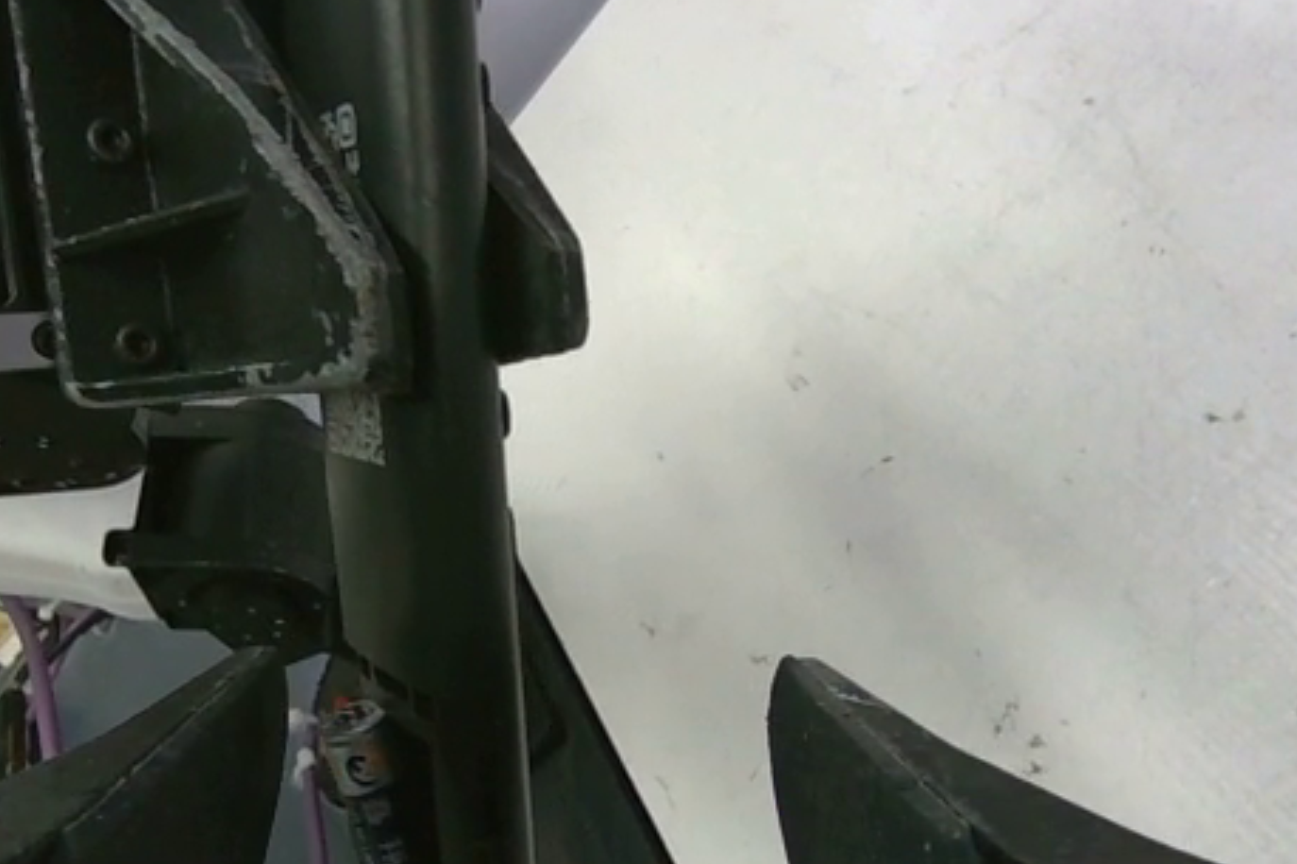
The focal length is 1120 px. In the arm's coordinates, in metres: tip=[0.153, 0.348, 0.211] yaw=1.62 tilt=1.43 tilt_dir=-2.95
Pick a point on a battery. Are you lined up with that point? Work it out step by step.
Battery: at (361, 743)
Spot straight below the gripper: (524, 680)
Error right in the image ≈ -0.014 m
Error up in the image ≈ -0.009 m
Image right, in the arm's axes = (cos(yaw), sin(yaw)) = (cos(1.62), sin(1.62)) = (-0.049, 0.999)
Image up, in the arm's axes = (-sin(yaw), cos(yaw)) = (-0.999, -0.049)
Move = error right × image right + error up × image up = -0.014 × (-0.049, 0.999) + (-0.009) × (-0.999, -0.049) = (0.010, -0.014) m
Goal = tip + move = (0.153, 0.348) + (0.010, -0.014) = (0.163, 0.334) m
Length of the move = √(0.010² + (-0.014)²) = 0.017 m
Lined up (within 0.02 m)? 0.017 < 0.02, so yes
